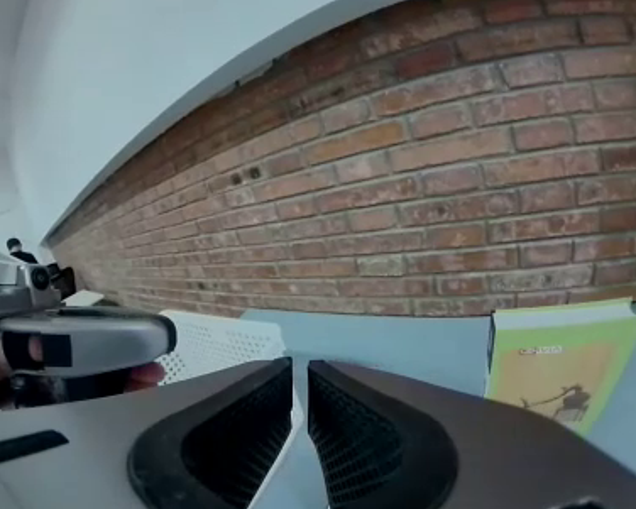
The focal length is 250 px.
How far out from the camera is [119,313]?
0.136 m

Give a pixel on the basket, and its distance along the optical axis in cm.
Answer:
[220,345], 47.5 cm

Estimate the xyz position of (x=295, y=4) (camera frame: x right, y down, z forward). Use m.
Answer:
(-0.029, -0.413, 0.310)

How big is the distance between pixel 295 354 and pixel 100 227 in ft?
5.059

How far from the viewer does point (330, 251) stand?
26.21 inches

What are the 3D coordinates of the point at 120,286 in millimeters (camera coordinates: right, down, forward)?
(-1386, 253, 1513)

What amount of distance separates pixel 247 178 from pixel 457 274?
588 millimetres

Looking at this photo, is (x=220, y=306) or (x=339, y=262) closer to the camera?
(x=339, y=262)

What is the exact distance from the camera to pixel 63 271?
1.914 metres

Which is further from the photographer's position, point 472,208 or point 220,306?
point 220,306

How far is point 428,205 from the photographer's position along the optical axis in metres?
0.515

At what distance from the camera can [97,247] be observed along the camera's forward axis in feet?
4.837

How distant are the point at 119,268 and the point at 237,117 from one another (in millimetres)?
1424

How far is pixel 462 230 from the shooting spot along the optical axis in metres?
0.507

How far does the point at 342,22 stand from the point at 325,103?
17.1 centimetres

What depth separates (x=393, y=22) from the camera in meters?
0.375

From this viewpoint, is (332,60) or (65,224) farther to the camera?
(65,224)

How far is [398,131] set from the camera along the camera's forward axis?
473mm
